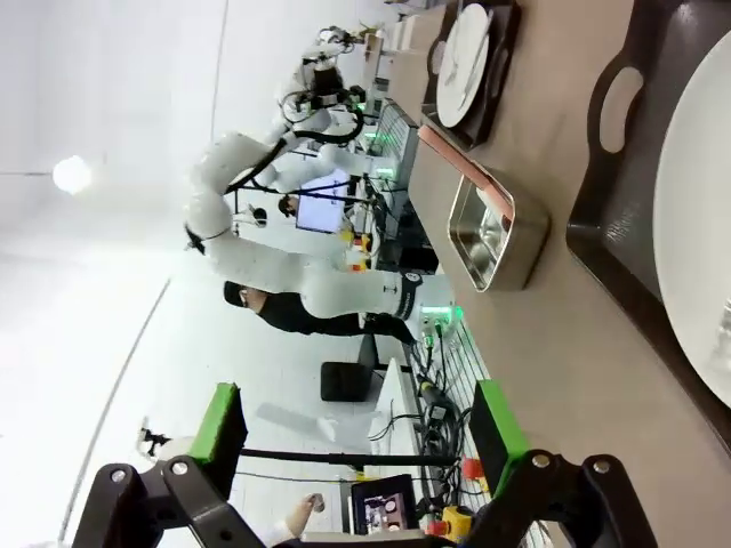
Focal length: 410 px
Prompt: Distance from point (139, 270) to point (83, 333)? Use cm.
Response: 103.9 cm.

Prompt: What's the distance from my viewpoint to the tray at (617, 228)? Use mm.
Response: 334 mm.

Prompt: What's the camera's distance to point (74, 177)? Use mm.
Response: 2923 mm.

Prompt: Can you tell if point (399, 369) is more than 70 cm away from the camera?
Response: Yes.

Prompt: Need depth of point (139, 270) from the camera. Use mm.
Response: 3964 mm.

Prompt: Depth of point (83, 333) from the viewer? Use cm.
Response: 313.3 cm.

